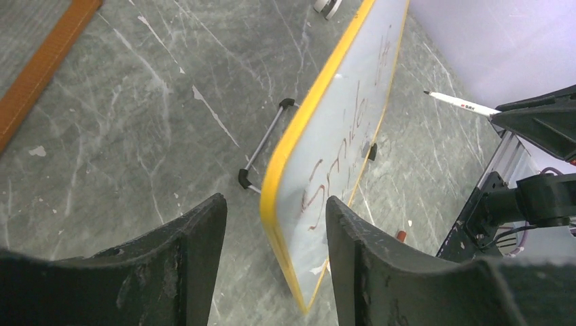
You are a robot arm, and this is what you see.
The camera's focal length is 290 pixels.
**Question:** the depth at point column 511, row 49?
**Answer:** I'd say 66.1 cm.

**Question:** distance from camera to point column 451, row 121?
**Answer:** Estimated at 63.6 cm.

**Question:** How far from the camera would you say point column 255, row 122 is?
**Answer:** Somewhere near 40.5 cm.

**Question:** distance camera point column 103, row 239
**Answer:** I'd say 28.5 cm.

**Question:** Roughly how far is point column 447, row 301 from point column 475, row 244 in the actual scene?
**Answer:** I get 61.3 cm.

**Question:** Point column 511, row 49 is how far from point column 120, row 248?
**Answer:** I'd say 85.4 cm.

